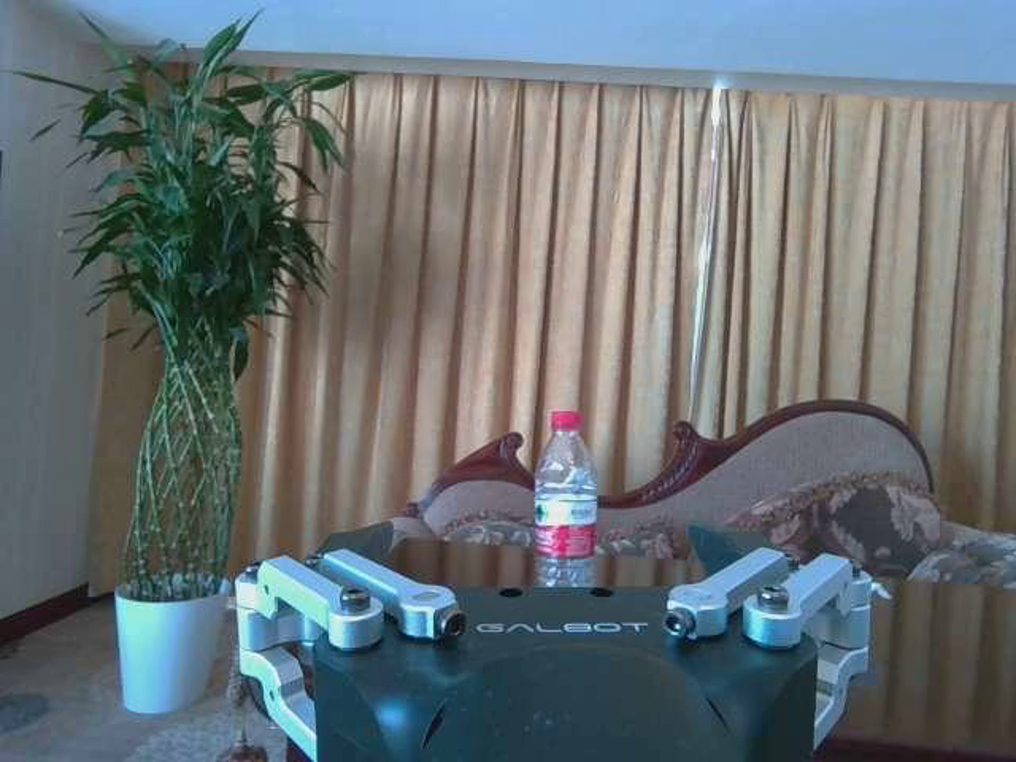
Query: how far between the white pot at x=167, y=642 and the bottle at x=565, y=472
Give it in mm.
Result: About 1760 millimeters.
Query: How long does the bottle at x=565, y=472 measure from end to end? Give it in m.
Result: About 0.153 meters.
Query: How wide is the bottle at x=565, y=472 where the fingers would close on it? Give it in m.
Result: About 0.062 meters.
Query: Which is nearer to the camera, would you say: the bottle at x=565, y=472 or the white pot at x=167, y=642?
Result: The bottle.
